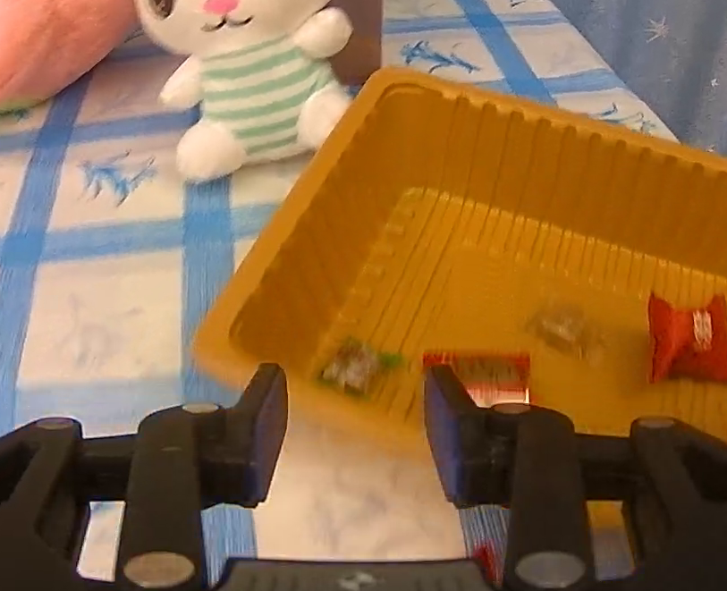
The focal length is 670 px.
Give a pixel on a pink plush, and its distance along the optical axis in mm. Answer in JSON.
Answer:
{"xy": [43, 10], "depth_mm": 390}

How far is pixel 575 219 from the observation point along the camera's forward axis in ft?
1.21

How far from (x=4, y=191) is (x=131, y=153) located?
9.3 cm

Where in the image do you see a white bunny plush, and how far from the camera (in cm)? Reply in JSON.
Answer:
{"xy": [240, 19], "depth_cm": 34.2}

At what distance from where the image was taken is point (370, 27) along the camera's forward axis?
0.44 m

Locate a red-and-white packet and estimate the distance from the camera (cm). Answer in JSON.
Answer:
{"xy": [486, 372], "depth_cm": 28.9}

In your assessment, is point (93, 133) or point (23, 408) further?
point (93, 133)

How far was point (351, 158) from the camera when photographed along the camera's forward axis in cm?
33.2

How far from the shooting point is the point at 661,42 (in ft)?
2.14

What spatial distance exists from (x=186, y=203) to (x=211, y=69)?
82 mm

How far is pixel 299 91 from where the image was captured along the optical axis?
372 millimetres

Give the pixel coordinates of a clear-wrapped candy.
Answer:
(562, 327)

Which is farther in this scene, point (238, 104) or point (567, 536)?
point (238, 104)

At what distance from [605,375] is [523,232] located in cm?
10.0

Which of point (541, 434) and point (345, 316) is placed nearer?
point (541, 434)

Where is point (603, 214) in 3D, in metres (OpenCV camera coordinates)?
(0.136, -0.044, 0.361)

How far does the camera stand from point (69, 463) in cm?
8.5

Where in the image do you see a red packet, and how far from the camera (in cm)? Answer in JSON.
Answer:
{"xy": [691, 336], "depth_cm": 29.7}

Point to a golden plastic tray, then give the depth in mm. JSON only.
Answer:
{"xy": [553, 117], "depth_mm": 342}

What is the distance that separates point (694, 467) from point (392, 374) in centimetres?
23.8

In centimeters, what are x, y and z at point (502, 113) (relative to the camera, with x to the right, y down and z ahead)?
(7.6, -9.8, 34.9)

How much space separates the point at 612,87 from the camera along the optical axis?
48.2cm

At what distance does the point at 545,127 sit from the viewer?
34.5 cm
